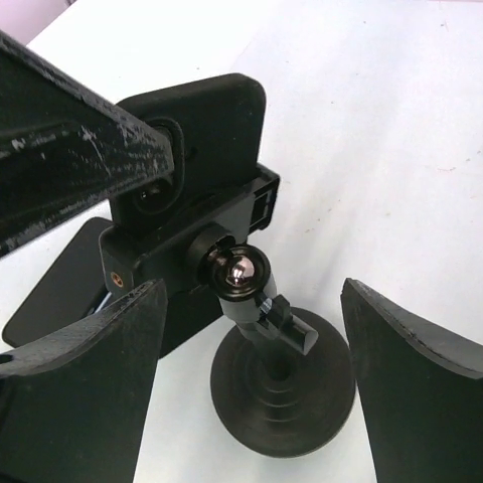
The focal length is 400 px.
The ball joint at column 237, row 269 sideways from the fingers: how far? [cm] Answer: left by 0.6
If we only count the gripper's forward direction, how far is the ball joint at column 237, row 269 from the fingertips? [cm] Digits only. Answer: 1.5
